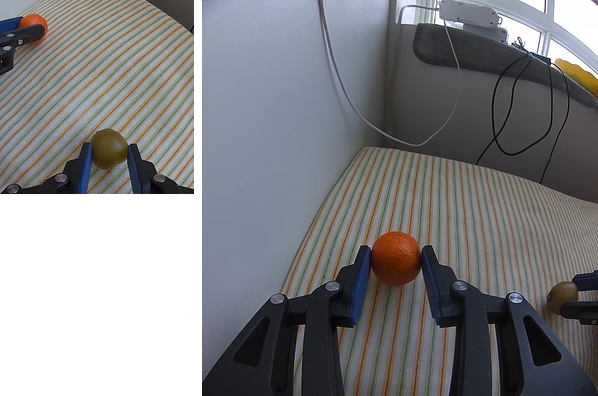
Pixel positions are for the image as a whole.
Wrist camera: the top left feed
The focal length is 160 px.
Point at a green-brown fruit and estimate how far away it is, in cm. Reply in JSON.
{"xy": [110, 148], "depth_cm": 11.8}
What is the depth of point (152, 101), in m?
0.15
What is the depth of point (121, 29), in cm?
17.2
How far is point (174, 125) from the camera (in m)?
0.14
